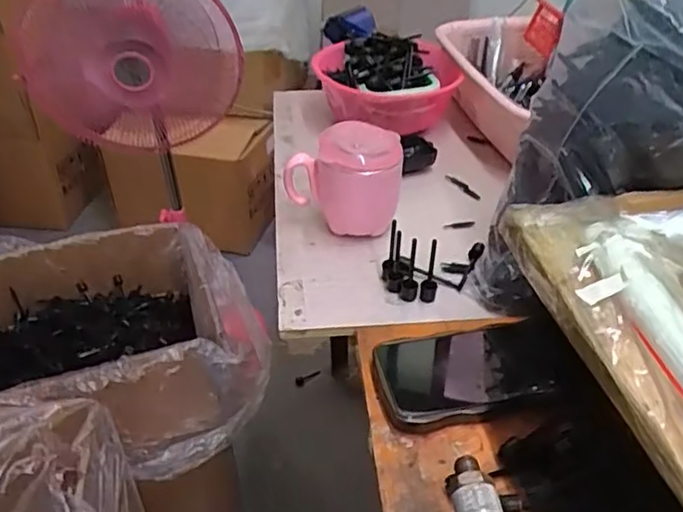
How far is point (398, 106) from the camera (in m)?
0.730
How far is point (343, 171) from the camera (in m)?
0.561
